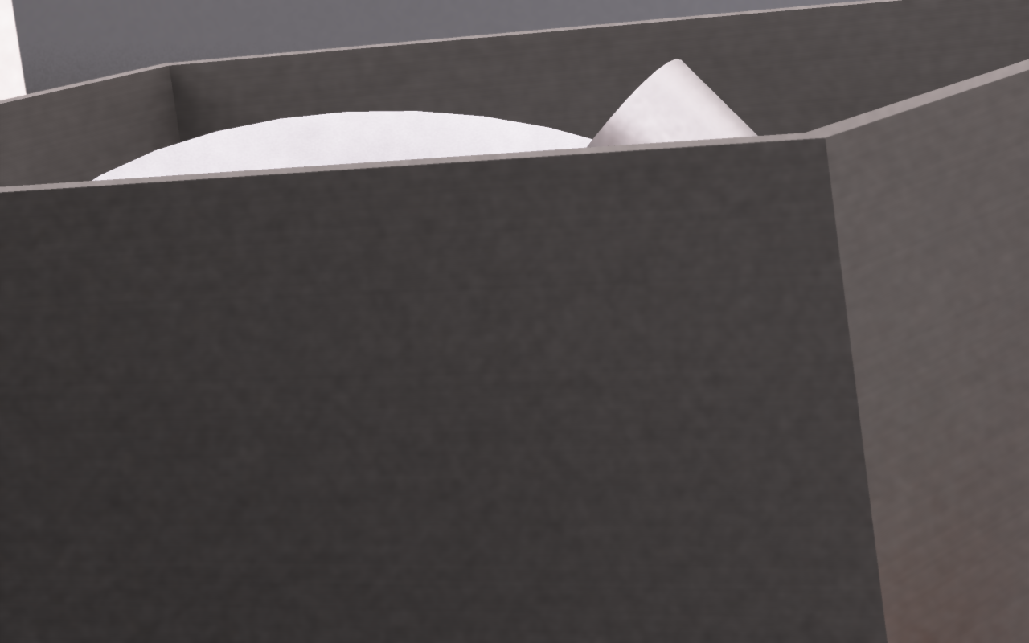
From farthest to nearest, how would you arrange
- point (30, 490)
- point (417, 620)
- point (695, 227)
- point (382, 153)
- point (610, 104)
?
1. point (610, 104)
2. point (382, 153)
3. point (30, 490)
4. point (417, 620)
5. point (695, 227)

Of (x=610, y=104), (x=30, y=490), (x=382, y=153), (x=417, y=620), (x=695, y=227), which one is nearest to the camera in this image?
(x=695, y=227)

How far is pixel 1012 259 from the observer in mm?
748

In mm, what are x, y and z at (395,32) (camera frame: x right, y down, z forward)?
(-57, -139, 1726)

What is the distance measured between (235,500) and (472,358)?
0.241 ft

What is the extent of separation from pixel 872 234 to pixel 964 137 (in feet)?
0.149

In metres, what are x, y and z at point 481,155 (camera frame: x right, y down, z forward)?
(-0.007, -0.034, 0.736)

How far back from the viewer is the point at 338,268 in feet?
2.464

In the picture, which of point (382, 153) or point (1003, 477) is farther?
point (382, 153)

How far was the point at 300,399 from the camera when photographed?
764 mm

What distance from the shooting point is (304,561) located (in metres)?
0.772

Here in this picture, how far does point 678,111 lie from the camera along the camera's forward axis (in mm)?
833

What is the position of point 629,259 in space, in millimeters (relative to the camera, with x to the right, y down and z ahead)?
(23, -12, 712)

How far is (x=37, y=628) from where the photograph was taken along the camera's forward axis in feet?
2.684

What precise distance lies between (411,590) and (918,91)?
0.977 ft

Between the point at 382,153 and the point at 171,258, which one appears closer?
the point at 171,258

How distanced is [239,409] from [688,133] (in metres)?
0.130

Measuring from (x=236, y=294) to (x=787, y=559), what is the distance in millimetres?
139

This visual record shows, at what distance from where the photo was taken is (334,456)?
76.2 centimetres

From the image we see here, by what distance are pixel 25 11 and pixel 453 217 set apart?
3.808 feet

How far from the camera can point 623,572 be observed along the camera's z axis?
72.7 cm

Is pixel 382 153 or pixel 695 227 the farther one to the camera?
pixel 382 153

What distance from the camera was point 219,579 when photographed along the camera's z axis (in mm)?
786
